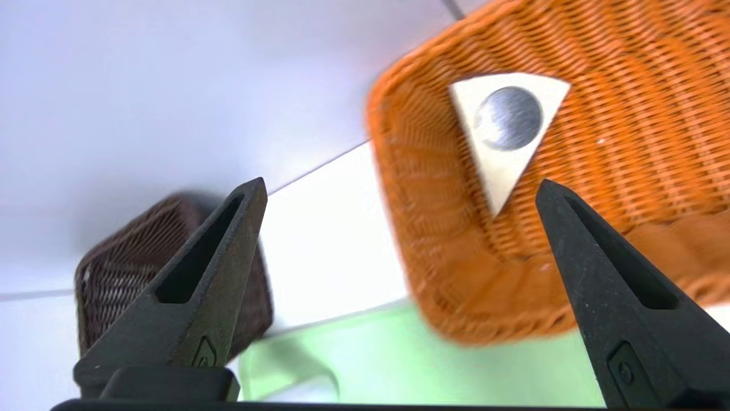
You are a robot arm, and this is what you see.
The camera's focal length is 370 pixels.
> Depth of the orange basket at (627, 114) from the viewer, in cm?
25.2 cm or so.
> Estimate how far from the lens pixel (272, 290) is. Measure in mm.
That's 445 mm.
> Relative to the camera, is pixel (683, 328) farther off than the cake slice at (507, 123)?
No
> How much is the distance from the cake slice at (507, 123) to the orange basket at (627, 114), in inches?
Best guess: 3.5 in.
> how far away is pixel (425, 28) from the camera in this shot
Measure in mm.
248 mm.
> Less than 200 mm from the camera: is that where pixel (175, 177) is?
No
